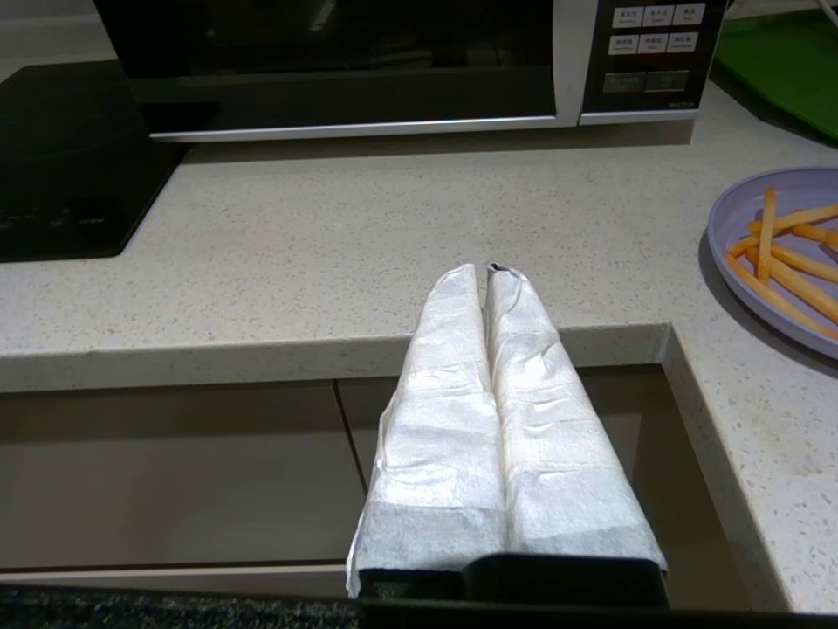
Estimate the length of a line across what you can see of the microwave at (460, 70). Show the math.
Physical size ≈ 48.2 cm
Opposite edges: (124, 70), (708, 70)
Size in the image = 708 - 124 = 584 px
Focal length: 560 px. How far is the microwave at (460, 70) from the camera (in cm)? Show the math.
Distance = focal length · physical size / size in the image = 560 · 48.2 / 584 = 46.2 cm
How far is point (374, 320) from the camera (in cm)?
35.6
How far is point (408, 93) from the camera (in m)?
0.479
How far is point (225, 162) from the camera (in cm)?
52.0
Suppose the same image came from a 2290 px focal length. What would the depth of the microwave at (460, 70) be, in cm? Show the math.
Distance = focal length · physical size / size in the image = 2290 · 48.2 / 584 = 189.0 cm
